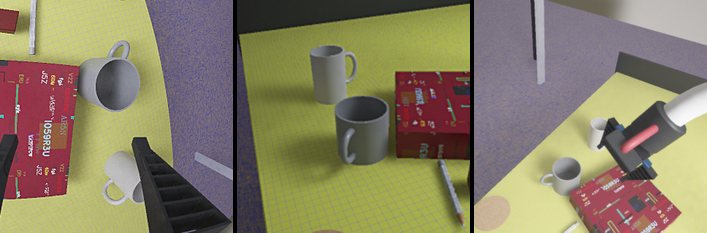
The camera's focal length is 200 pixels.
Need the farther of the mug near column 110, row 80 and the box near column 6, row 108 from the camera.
Farther: the mug
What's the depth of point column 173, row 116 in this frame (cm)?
It's about 152 cm away.
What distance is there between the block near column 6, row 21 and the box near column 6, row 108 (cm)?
Close to 13 cm.
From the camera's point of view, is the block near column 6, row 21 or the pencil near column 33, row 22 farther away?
It would be the pencil.
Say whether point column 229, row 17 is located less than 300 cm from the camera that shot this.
yes
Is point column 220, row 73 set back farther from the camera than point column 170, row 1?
yes
